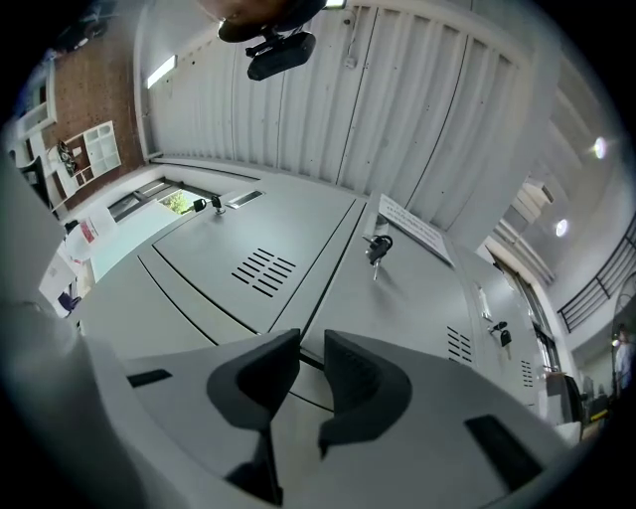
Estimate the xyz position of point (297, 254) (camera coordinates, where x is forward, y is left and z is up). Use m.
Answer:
(0.227, 0.030, 0.008)

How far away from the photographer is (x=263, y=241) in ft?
0.769

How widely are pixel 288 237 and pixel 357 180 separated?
1307 mm

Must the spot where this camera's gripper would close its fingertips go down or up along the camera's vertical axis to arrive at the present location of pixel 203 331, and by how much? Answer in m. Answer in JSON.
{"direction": "down", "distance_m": 0.023}

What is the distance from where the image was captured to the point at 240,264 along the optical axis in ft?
0.641

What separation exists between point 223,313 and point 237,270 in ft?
0.200

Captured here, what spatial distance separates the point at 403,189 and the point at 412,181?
10.3cm

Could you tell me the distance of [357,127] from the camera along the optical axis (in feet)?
3.251

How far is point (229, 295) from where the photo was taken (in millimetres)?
162

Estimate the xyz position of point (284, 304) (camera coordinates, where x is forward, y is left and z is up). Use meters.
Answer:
(0.168, 0.037, -0.052)

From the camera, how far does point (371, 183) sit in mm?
1242

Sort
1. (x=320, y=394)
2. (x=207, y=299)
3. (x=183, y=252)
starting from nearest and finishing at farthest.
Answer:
(x=320, y=394) < (x=207, y=299) < (x=183, y=252)

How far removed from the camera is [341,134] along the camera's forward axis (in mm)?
1072

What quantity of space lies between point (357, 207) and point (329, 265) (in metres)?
0.230

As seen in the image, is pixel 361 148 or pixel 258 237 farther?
pixel 361 148

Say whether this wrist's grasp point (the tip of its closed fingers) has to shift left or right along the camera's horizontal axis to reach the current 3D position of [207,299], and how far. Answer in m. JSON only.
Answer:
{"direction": "left", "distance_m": 0.123}

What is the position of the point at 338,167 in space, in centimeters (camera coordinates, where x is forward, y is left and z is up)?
(126.8, -19.5, 85.1)

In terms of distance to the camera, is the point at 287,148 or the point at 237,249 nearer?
the point at 237,249

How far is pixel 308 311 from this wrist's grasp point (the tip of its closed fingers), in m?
0.062

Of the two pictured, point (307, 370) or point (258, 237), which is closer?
point (307, 370)

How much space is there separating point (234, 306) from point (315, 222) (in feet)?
0.683

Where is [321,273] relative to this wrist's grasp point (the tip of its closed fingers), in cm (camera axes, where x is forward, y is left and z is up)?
(10.2, -1.3, 3.3)

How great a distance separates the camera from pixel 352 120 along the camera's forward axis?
0.964 metres

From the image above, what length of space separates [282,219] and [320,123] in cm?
136.1

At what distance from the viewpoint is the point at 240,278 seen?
0.181m

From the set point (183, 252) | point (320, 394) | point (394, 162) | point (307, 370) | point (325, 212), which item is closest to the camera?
point (320, 394)

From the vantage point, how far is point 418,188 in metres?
1.079
